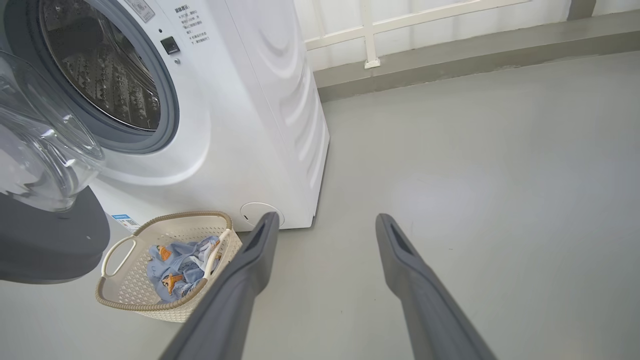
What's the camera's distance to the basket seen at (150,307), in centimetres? I'd estimate 42.0 centimetres.
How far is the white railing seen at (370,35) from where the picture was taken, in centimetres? 107.1 centimetres or so.
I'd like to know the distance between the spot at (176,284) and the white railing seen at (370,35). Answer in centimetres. Around 113.3 centimetres, point to point.
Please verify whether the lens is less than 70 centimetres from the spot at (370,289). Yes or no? Yes.
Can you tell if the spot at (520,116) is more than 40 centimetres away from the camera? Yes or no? Yes.
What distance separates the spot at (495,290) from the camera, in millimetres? Depth: 409 millimetres.
